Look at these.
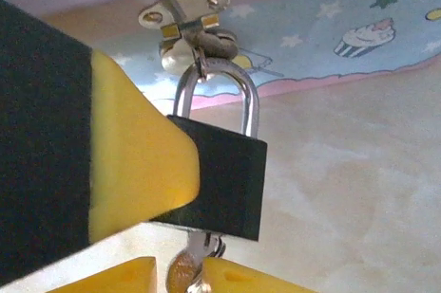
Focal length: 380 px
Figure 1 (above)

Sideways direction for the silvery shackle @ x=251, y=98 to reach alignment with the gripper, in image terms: left.
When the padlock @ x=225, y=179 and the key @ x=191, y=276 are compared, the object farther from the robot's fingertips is the padlock.
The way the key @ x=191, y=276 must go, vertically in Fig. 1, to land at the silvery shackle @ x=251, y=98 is up.
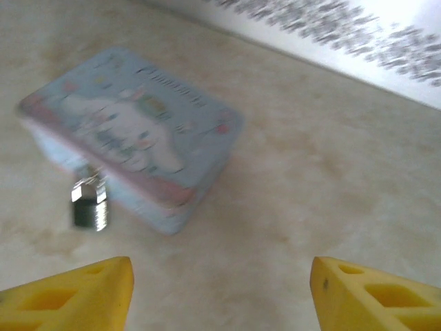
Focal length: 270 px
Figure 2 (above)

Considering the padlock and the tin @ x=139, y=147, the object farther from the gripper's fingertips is the padlock.
